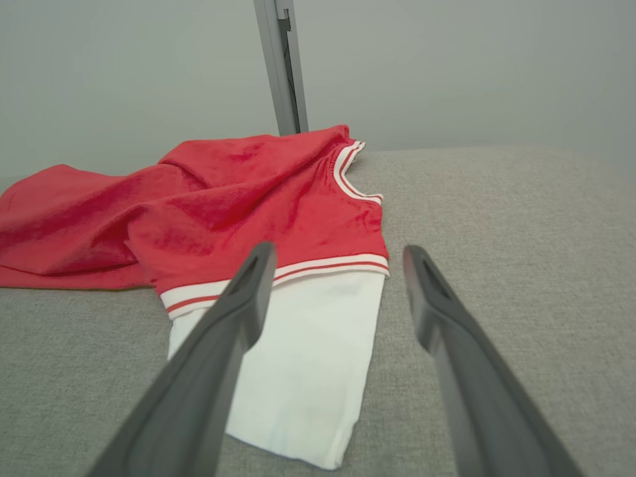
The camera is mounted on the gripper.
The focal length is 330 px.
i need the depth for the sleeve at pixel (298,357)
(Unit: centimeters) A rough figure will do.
About 19 centimeters

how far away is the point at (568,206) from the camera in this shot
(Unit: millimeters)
About 281 millimeters

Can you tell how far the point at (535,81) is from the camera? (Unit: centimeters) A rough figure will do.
About 57 centimeters

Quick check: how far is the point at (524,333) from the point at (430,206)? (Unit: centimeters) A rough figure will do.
About 14 centimeters

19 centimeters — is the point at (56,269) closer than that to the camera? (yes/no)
No

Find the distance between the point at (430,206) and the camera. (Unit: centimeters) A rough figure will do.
About 30 centimeters

